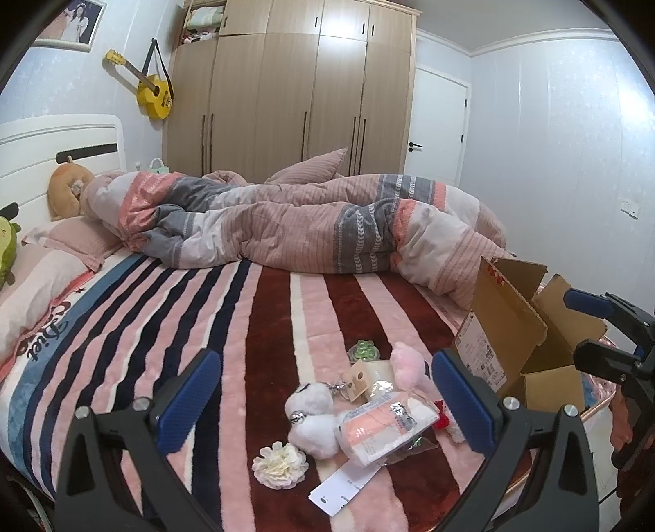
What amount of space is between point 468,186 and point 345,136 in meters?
1.730

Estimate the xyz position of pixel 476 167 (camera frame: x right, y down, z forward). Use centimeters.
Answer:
(176.8, -128.6, 237.9)

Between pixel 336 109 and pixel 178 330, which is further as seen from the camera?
pixel 336 109

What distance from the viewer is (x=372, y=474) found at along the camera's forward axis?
0.671ft

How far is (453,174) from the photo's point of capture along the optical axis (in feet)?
8.850

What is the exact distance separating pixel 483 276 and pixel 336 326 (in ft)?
0.829

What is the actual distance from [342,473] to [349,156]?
85.74 inches

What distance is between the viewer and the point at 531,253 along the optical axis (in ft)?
5.705

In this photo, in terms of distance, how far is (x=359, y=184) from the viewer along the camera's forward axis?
2.343 feet

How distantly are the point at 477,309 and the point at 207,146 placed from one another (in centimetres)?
222.3

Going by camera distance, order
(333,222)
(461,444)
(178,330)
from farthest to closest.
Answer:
1. (333,222)
2. (178,330)
3. (461,444)

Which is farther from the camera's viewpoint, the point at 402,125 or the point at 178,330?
the point at 402,125

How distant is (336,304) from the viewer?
0.493 metres

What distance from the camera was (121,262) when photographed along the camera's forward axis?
58.1cm

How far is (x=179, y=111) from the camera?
5.033 feet

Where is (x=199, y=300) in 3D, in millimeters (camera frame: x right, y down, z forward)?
(-267, 50, 477)

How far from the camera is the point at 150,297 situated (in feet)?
1.507

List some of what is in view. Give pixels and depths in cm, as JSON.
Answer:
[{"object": "green frog charm", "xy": [362, 350], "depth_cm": 36.9}, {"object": "striped blanket", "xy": [164, 327], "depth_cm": 38.2}, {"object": "rumpled duvet", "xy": [307, 221], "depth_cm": 59.8}]
